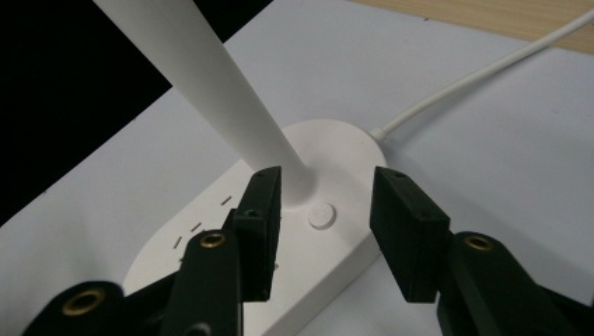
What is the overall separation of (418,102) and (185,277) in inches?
7.00

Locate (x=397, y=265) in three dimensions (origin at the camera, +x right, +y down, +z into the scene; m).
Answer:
(0.027, 0.027, 0.083)

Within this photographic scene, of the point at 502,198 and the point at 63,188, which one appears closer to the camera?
the point at 502,198

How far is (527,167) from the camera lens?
0.157 meters

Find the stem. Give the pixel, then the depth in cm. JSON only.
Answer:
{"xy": [216, 90], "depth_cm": 10.3}

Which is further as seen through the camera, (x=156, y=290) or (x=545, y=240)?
(x=545, y=240)

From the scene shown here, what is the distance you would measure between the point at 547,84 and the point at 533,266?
111 millimetres

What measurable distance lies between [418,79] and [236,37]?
243 mm

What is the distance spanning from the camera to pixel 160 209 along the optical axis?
0.833 ft

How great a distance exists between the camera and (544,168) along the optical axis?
154 millimetres

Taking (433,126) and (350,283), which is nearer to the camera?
(350,283)

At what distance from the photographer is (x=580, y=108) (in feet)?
0.533

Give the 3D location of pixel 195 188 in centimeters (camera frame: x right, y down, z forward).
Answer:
(-8.3, 1.7, 25.1)

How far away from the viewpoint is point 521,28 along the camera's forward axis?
209 mm

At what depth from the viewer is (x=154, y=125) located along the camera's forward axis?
33.3 centimetres

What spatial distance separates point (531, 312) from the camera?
0.049 metres

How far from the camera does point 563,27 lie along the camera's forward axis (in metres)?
0.188

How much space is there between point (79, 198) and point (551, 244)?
0.381m

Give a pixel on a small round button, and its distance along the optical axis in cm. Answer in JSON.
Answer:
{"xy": [321, 214], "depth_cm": 15.3}
